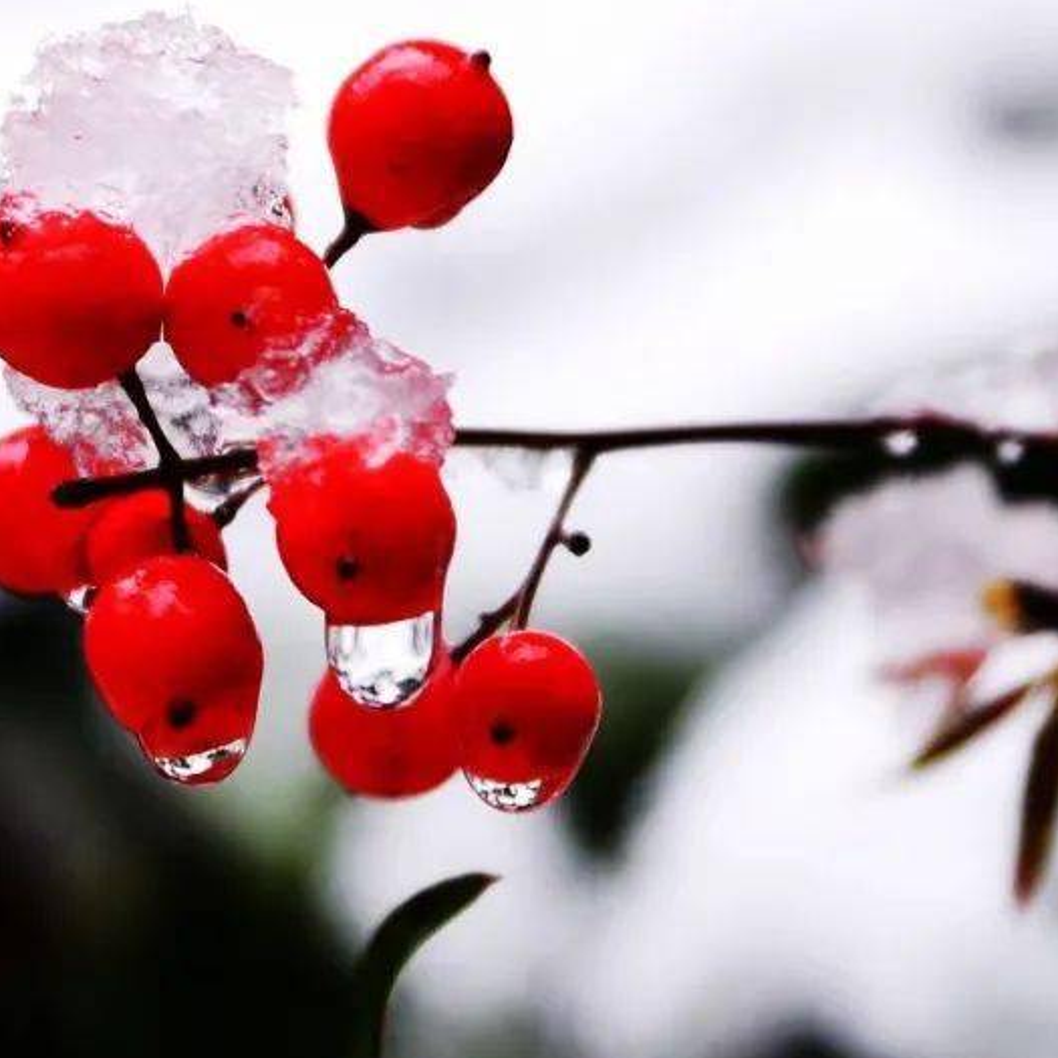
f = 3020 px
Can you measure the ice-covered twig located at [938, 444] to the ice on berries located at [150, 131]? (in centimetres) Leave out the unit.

4

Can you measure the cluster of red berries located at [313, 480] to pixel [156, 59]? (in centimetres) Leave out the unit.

2

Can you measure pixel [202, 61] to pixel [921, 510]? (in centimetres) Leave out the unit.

5

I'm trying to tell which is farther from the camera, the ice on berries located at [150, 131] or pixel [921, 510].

pixel [921, 510]

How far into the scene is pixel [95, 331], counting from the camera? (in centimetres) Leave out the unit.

12

